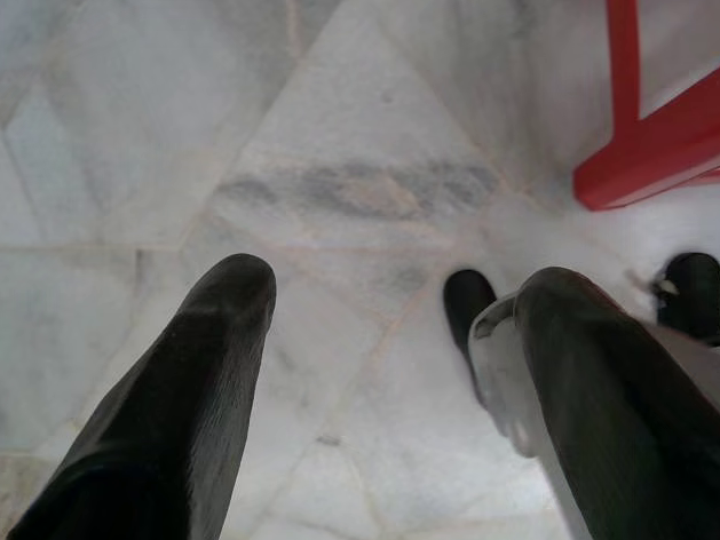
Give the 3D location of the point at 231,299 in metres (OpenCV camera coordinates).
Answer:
(-0.022, 0.005, 0.081)

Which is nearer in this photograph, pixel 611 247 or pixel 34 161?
pixel 611 247

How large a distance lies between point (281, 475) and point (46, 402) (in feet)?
1.227

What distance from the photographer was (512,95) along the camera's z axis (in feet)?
2.023

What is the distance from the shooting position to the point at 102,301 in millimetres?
683

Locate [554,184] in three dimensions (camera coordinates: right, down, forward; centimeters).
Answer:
(25.5, -11.2, 61.4)

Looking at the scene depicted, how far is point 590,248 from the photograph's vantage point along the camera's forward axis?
2.008 ft

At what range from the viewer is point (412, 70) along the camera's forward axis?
62.6cm

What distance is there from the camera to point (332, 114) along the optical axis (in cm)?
63.7

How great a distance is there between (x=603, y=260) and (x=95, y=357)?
0.730 m

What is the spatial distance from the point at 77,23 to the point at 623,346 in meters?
0.830

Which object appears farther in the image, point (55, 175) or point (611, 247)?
point (55, 175)

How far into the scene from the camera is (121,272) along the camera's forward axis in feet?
2.223

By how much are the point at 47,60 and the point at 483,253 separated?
68.0 cm

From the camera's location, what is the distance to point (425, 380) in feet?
2.097

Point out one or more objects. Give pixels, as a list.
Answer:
- red stool leg (656, 144)

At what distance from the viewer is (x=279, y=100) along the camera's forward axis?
2.107ft

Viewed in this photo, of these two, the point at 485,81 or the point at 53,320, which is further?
the point at 53,320
